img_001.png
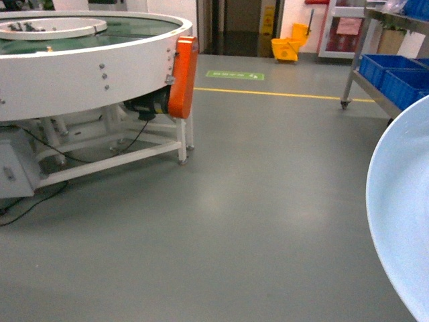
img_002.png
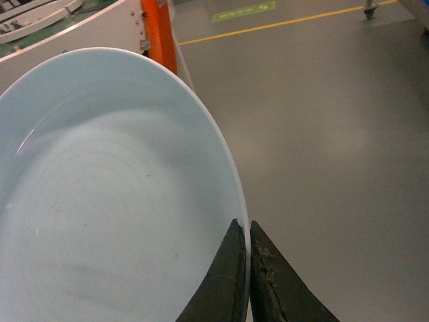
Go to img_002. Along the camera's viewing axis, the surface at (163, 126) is 12.6 centimeters out.
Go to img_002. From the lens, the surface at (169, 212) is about 12.0 centimeters away.
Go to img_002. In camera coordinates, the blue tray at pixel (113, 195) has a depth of 13.3 centimeters.
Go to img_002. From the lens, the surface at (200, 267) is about 10.5 centimeters away.
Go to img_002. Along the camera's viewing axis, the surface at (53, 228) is 14.3 centimeters out.
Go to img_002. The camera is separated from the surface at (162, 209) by 12.2 centimeters.
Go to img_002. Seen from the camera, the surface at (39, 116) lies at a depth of 15.0 centimeters.
